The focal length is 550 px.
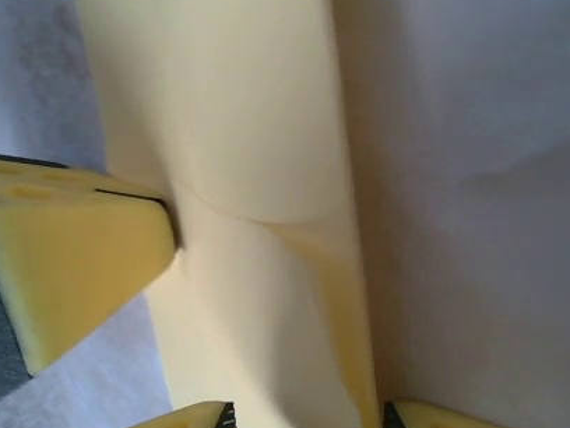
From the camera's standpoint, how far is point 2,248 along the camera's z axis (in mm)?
102

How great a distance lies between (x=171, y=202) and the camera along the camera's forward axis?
128 millimetres

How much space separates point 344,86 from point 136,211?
0.197 feet

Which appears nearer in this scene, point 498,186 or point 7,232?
point 498,186

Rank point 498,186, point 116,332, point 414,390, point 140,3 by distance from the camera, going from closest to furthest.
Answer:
1. point 498,186
2. point 414,390
3. point 140,3
4. point 116,332

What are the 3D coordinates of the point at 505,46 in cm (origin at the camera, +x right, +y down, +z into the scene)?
(2.5, -1.9, 6.1)

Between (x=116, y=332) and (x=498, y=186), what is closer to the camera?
(x=498, y=186)

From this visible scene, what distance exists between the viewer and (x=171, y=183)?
0.126 meters

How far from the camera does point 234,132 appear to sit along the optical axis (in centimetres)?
10.3

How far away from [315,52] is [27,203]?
0.209 feet

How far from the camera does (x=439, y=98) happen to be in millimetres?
69

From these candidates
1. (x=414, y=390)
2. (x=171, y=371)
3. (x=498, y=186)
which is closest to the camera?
(x=498, y=186)

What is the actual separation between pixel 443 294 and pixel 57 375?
0.780 ft

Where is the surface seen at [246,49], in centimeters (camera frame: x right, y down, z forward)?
(-0.6, -2.8, 9.4)

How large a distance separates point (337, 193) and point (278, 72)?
22 millimetres

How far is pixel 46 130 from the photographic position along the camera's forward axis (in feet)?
0.585

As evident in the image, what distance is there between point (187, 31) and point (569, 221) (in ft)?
0.247

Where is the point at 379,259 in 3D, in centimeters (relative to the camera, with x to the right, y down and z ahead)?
(1.5, 0.7, 8.5)

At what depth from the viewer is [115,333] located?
7.33 inches

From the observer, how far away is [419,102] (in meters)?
0.072

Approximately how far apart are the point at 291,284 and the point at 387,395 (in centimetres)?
2.6

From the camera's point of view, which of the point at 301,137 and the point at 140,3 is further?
the point at 140,3

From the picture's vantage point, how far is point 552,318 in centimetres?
6.6
